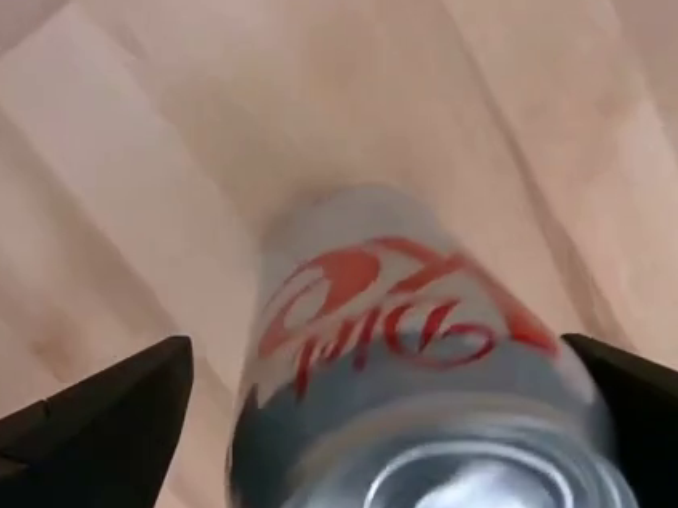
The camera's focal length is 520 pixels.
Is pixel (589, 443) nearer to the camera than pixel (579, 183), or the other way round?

pixel (589, 443)

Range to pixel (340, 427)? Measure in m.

0.069 m

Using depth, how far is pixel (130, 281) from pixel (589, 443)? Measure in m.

0.155 m

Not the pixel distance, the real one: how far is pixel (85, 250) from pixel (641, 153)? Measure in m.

0.195 m

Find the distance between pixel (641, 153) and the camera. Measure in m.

0.182 m

